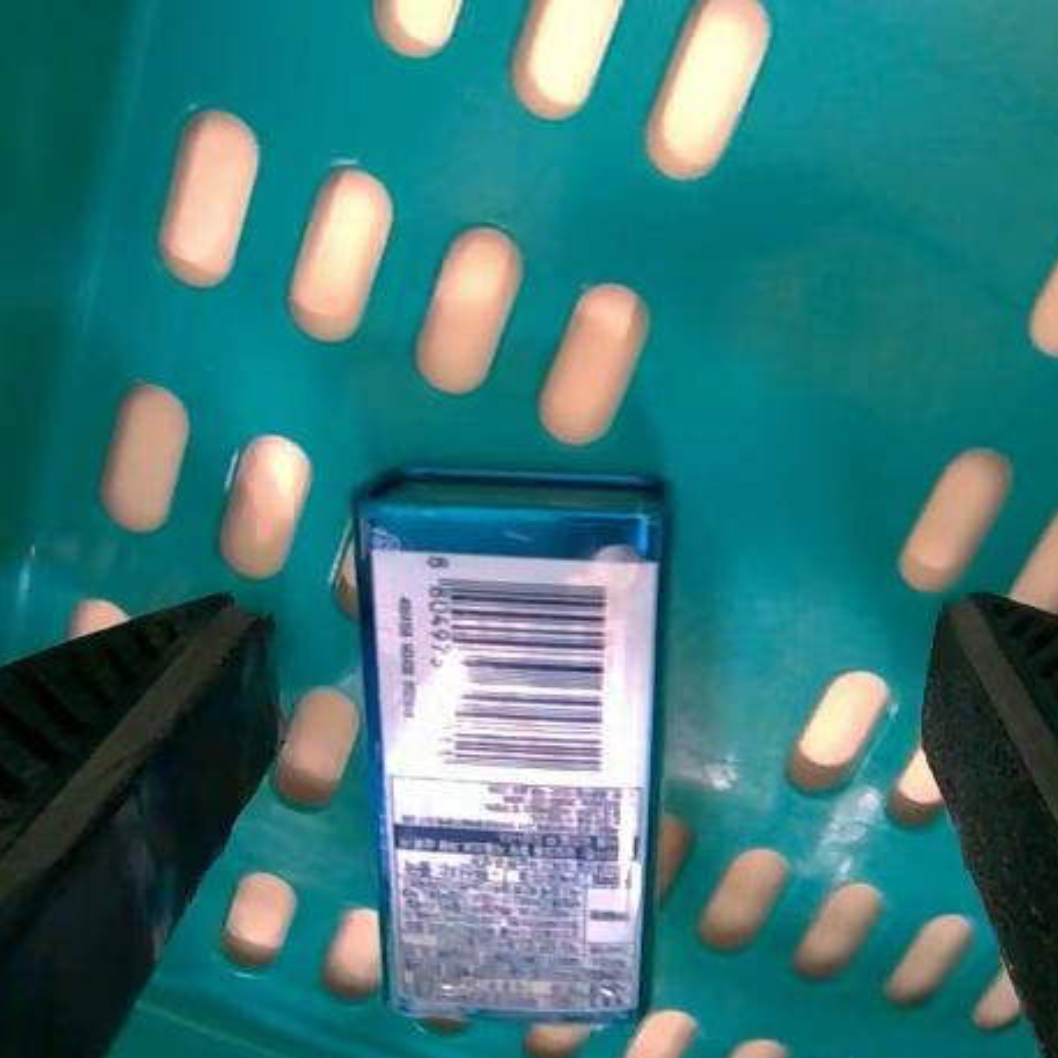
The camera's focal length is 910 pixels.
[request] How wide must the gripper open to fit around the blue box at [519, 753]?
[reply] 4 cm
